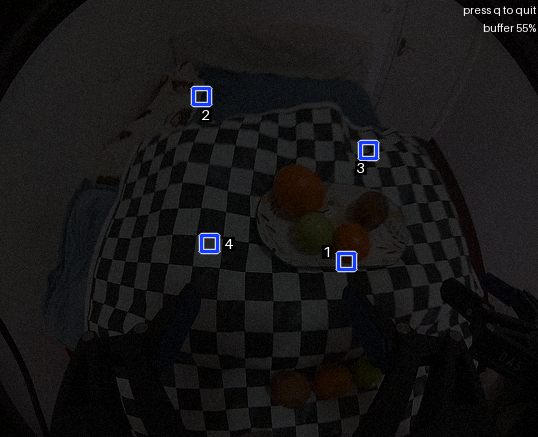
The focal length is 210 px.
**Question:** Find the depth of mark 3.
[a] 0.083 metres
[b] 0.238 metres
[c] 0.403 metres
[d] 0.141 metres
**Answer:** [c] 0.403 metres

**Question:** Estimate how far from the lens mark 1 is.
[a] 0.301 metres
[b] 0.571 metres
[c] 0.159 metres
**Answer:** [a] 0.301 metres

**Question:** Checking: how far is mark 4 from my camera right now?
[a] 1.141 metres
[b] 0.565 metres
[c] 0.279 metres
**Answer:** [c] 0.279 metres

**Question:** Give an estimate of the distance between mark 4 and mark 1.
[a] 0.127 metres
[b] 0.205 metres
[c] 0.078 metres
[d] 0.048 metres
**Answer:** [b] 0.205 metres

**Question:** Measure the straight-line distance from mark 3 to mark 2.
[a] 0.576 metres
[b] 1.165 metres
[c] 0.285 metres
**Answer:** [b] 1.165 metres

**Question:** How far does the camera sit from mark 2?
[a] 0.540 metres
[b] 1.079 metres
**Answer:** [b] 1.079 metres

